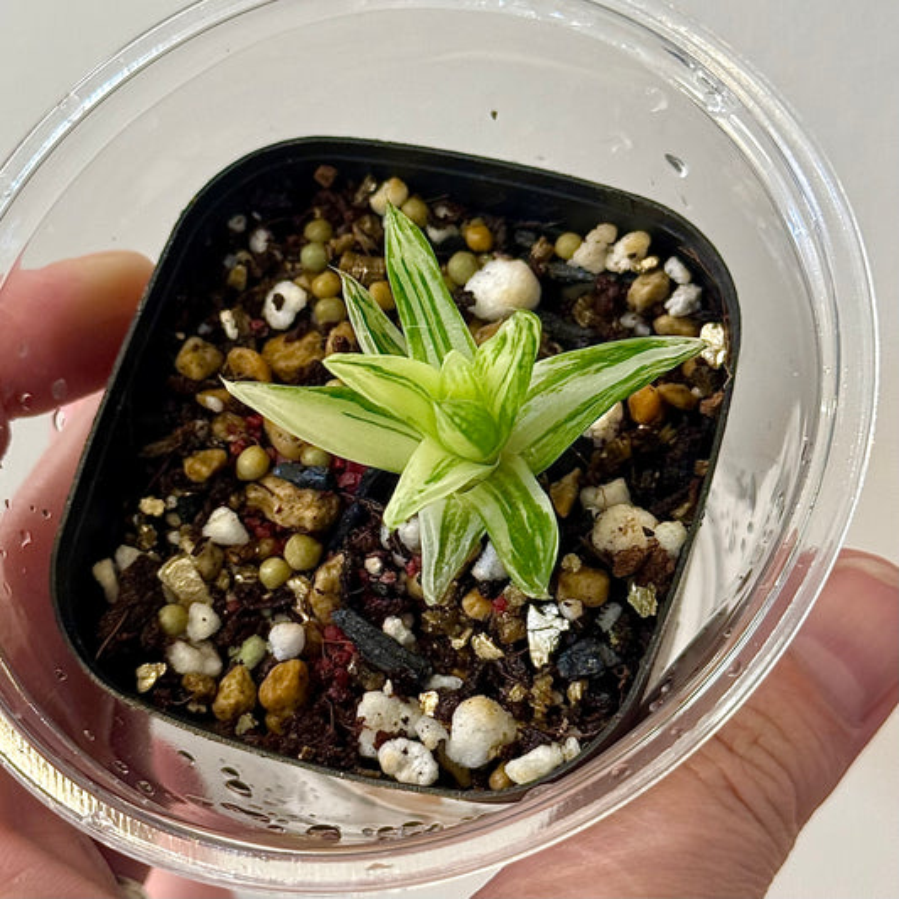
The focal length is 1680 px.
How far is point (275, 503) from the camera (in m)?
0.170
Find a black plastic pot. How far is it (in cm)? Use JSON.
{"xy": [179, 316], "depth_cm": 17.6}
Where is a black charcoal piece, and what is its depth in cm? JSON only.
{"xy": [382, 648], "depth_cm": 16.5}
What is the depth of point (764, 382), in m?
0.171
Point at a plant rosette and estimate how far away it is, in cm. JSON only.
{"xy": [459, 415], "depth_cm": 14.1}
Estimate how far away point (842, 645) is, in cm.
17.5
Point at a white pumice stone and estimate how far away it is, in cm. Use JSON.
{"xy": [503, 289], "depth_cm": 17.2}
